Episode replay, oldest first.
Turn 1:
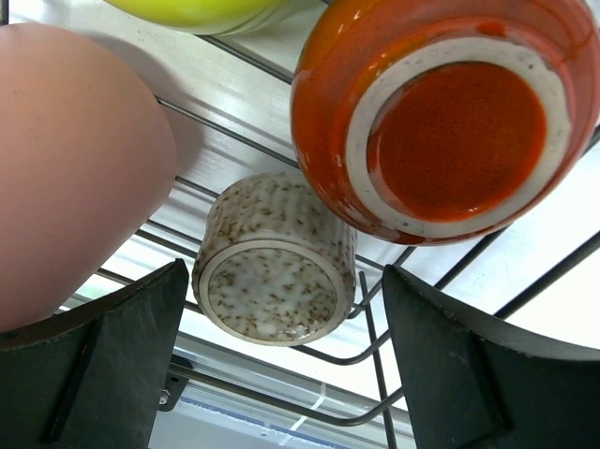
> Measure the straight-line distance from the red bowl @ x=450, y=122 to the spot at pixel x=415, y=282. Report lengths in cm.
5.6
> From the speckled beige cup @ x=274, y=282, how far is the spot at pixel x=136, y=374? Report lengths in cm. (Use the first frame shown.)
5.4
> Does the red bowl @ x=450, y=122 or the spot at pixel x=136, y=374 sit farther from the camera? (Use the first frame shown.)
spot at pixel x=136, y=374
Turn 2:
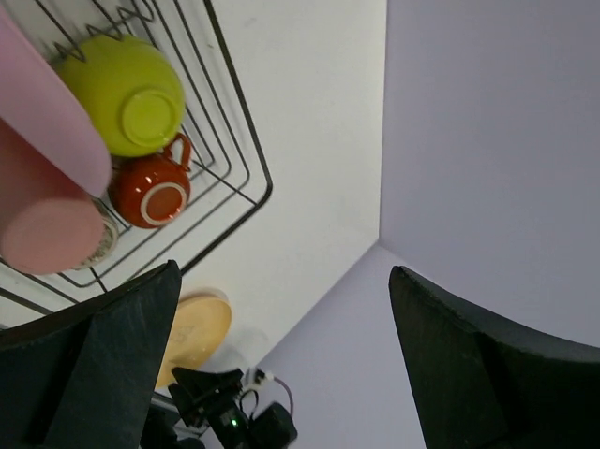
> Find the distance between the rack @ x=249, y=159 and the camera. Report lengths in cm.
55.3
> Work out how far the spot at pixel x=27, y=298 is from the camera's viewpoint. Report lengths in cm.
41.5
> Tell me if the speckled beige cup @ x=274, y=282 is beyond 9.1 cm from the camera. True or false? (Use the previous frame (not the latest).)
true
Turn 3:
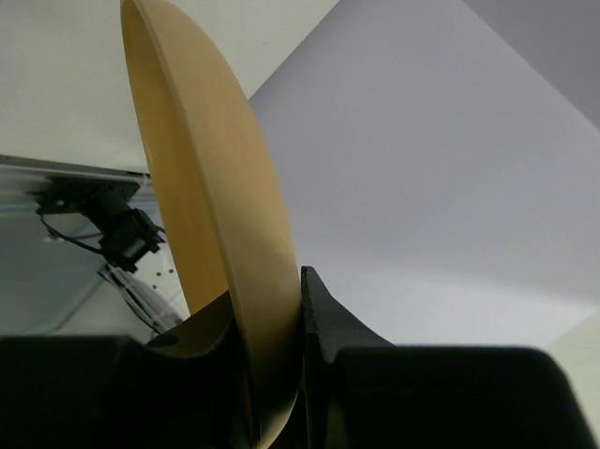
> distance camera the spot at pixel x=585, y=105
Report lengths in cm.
72.5
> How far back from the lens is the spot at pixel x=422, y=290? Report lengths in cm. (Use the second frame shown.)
11.2
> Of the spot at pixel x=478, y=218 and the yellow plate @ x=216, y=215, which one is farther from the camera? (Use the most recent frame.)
spot at pixel x=478, y=218
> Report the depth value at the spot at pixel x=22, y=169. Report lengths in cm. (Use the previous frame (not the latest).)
22.5
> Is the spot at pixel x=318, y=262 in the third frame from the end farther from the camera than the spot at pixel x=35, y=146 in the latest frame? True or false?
false
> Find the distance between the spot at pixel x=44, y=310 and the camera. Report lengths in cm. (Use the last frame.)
85.3
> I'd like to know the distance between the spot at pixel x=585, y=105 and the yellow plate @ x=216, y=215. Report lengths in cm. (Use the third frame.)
90.5
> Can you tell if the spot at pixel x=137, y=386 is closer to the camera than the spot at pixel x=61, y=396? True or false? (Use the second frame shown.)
false
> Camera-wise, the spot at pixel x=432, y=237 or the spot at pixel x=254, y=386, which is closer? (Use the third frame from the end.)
spot at pixel x=432, y=237
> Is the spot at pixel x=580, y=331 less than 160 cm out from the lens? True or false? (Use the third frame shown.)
true
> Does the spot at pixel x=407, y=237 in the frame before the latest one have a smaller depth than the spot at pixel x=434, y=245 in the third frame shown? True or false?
false
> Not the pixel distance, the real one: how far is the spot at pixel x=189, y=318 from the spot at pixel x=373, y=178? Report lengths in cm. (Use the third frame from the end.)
20.4
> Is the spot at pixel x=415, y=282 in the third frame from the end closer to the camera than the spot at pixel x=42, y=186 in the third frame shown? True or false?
true
